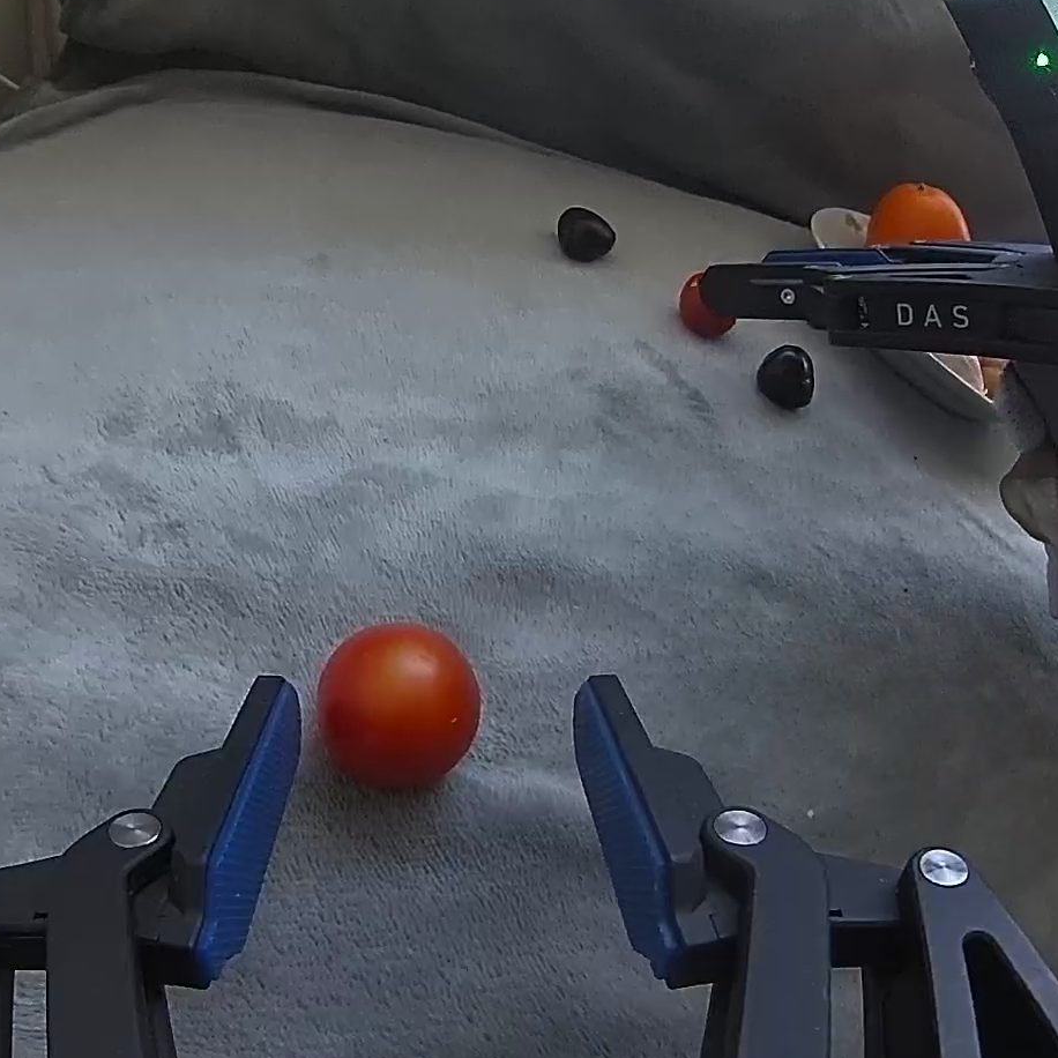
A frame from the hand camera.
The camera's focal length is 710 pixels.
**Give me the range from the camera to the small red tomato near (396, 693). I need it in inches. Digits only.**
4.7

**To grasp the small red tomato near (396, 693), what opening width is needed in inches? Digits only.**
1.2

